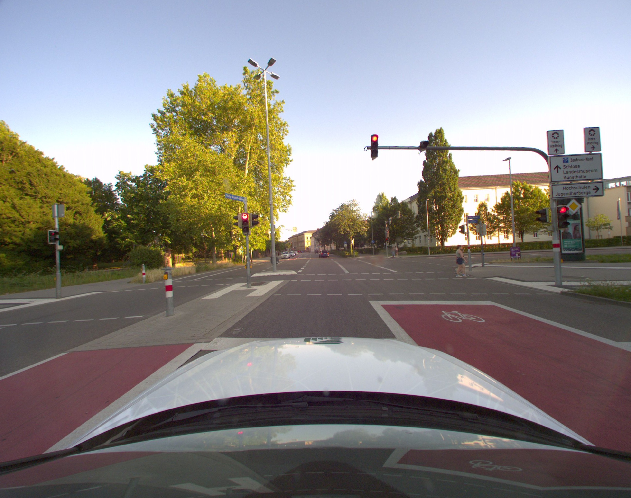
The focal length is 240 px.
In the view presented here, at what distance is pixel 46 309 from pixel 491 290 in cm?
1585

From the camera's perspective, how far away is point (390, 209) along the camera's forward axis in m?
46.0

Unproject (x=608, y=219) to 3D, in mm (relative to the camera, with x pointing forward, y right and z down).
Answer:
(40106, 48974, -4631)

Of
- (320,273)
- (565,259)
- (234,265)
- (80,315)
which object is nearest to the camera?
(80,315)

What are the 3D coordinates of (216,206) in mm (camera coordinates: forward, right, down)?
(25326, -11105, -4370)

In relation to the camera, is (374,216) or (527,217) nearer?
(527,217)

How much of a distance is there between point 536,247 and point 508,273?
105ft

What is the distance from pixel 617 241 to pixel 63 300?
59916 mm

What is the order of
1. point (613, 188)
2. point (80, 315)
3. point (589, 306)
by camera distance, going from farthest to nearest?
1. point (613, 188)
2. point (80, 315)
3. point (589, 306)

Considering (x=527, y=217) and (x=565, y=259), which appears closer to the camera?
(x=565, y=259)

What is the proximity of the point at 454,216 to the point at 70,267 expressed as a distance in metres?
53.7

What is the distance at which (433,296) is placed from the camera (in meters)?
7.52

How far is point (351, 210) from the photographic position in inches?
1736

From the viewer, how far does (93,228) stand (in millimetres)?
28252

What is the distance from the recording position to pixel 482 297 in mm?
7321

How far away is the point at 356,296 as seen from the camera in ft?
24.7

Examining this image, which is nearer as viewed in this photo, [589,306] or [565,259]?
[589,306]

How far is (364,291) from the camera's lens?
27.5ft

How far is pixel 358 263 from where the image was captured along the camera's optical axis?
24.1 meters

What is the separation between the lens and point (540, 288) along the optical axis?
871 centimetres

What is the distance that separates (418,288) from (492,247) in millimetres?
35620

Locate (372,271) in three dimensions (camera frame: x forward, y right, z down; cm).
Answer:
(1647, 365, 162)

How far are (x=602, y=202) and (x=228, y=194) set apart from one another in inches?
2902
